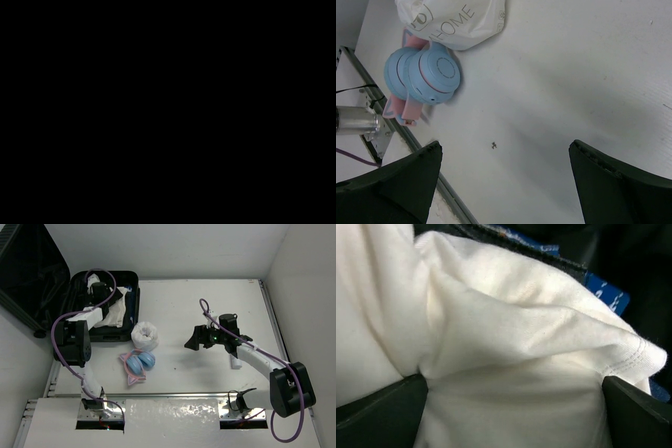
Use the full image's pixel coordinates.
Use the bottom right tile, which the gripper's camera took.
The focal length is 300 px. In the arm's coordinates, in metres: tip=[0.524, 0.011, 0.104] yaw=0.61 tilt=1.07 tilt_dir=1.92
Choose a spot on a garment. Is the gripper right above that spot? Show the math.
Garment: pixel (506, 414)
Where the gripper would land: (511, 382)
Offset right in the image ≈ -0.010 m
Offset up in the image ≈ -0.014 m
Image right, in the arm's axes = (cos(yaw), sin(yaw)) = (cos(0.61), sin(0.61)) = (0.820, 0.573)
Image up, in the arm's axes = (-sin(yaw), cos(yaw)) = (-0.573, 0.820)
Move = offset right * image right + offset up * image up = -0.010 * (0.820, 0.573) + (-0.014) * (-0.573, 0.820) = (0.000, -0.017) m
New position = tip + move = (0.524, 0.011) + (0.000, -0.017) = (0.524, -0.006) m
Length of the move = sqrt(0.000^2 + (-0.017)^2) = 0.017 m
Lined up (within 0.02 m)? 0.017 < 0.02, so yes
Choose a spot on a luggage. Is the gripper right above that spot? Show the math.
Luggage: pixel (642, 247)
Where the gripper would land: (511, 382)
Offset right in the image ≈ 0.128 m
Offset up in the image ≈ 0.110 m
Image right, in the arm's axes = (cos(yaw), sin(yaw)) = (cos(0.61), sin(0.61)) = (0.820, 0.573)
Image up, in the arm's axes = (-sin(yaw), cos(yaw)) = (-0.573, 0.820)
Move = offset right * image right + offset up * image up = 0.128 * (0.820, 0.573) + 0.110 * (-0.573, 0.820) = (0.042, 0.164) m
New position = tip + move = (0.524, 0.011) + (0.042, 0.164) = (0.566, 0.175) m
Length of the move = sqrt(0.042^2 + 0.164^2) = 0.169 m
Lined up (within 0.02 m)? 0.169 >= 0.02, so no
